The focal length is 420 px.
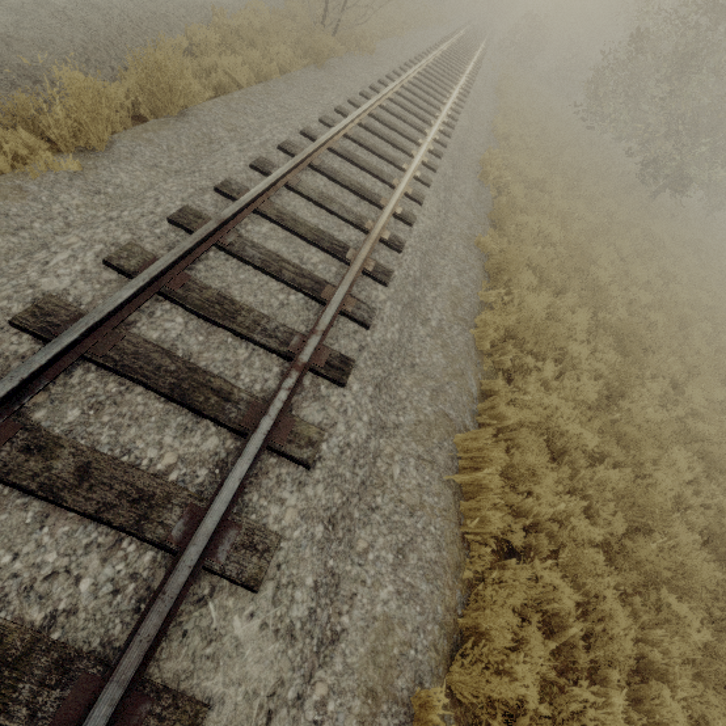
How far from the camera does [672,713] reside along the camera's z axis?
3.79m

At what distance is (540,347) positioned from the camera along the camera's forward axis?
6.79 m

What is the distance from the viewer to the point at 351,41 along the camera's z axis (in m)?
13.9

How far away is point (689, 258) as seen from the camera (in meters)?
15.5

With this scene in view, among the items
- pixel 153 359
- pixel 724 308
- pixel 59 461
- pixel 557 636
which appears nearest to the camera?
pixel 59 461

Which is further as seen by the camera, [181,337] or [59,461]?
[181,337]

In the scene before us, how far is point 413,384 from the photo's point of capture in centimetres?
486

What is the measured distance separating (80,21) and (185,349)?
8.87 m

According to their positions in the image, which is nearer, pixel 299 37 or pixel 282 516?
pixel 282 516

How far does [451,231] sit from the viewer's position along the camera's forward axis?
803 cm

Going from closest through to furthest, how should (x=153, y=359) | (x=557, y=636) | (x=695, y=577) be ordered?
(x=153, y=359), (x=557, y=636), (x=695, y=577)

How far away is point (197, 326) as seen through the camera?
392 centimetres

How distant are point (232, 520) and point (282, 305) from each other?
239 cm

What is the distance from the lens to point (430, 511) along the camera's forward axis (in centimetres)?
385

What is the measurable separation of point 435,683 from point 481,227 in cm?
809

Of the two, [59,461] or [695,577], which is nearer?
[59,461]

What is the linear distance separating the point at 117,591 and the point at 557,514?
4489 mm

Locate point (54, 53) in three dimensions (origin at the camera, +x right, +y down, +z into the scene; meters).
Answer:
(-5.15, -5.17, 7.29)

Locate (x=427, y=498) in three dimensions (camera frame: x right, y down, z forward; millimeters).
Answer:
(617, 1289, 3921)

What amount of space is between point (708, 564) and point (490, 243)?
6074mm

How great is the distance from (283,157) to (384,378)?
4.27 metres

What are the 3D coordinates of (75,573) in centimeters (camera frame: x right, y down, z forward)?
(-166, 122, 242)

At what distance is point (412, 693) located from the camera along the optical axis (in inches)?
112
